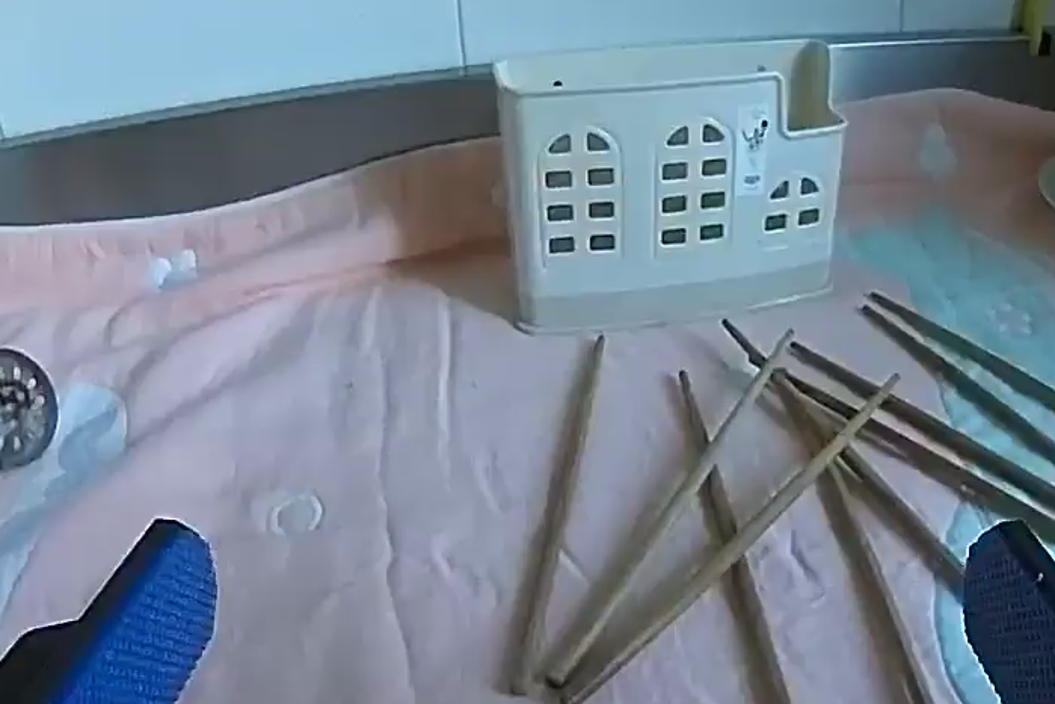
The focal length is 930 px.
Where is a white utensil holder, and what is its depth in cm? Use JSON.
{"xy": [667, 182], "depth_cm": 49.1}
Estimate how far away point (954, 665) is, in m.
0.303
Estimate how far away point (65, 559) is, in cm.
34.8
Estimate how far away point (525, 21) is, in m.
0.602
